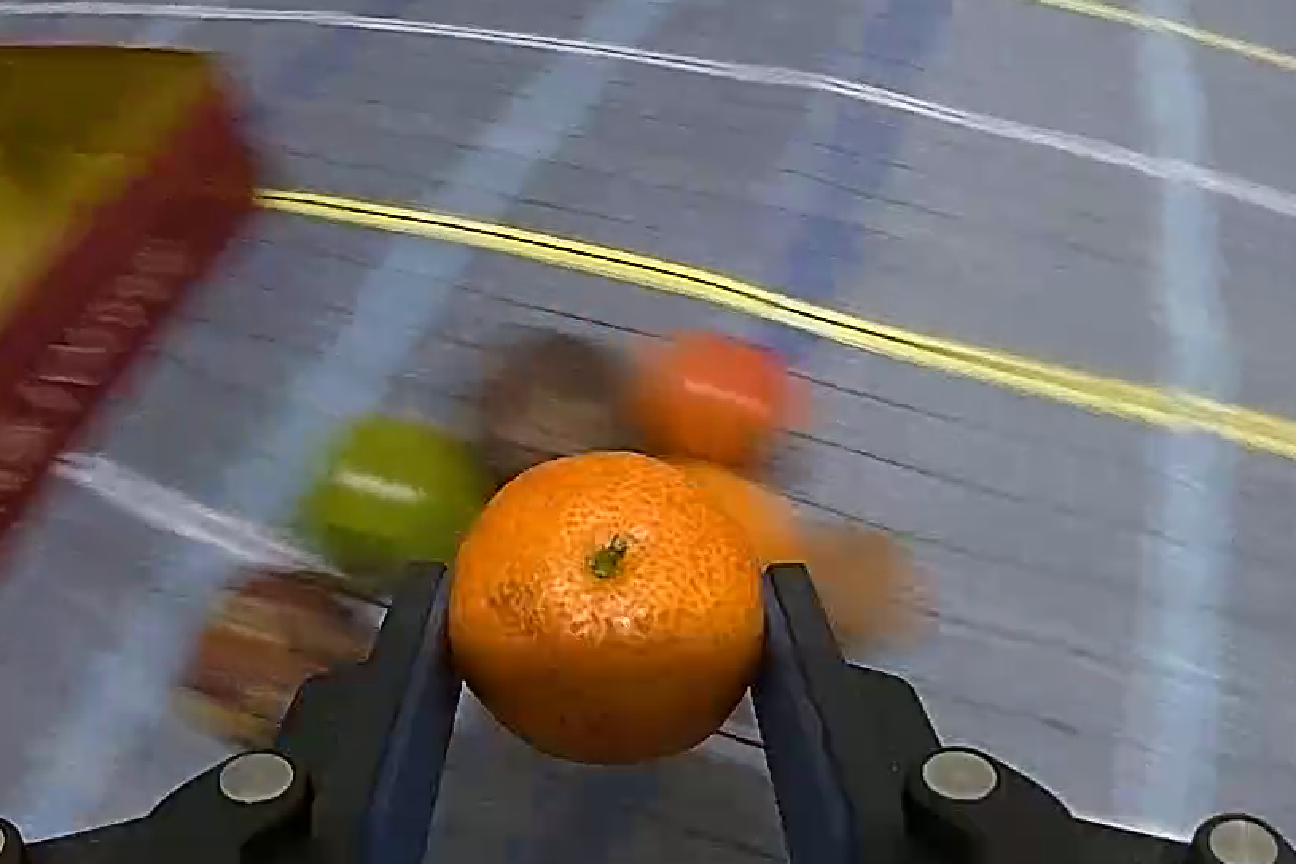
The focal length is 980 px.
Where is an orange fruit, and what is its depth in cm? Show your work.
Position in the image: (604, 583)
Edge pixels: (449, 607), (761, 607)
Size in the image = 761 - 449 = 312 px
Physical size ≈ 3.5 cm
Depth = focal length * physical size / size in the image = 980 * 3.5 / 312 = 11.0 cm
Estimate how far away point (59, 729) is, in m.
0.18
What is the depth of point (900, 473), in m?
0.21
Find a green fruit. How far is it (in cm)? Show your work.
Position in the image: (400, 490)
Edge pixels: (346, 574), (438, 430)
Size in the image = sqrt((438 - 346)^2 + (574 - 430)^2) = 171 px
Physical size ≈ 3.3 cm
Depth = focal length * physical size / size in the image = 980 * 3.3 / 171 = 18.9 cm
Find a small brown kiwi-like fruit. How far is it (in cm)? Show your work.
Position in the image: (550, 396)
Edge pixels: (475, 419), (628, 376)
Size in the image = sqrt((628 - 475)^2 + (419 - 376)^2) = 159 px
Physical size ≈ 3.4 cm
Depth = focal length * physical size / size in the image = 980 * 3.4 / 159 = 21.0 cm
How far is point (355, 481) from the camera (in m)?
0.18
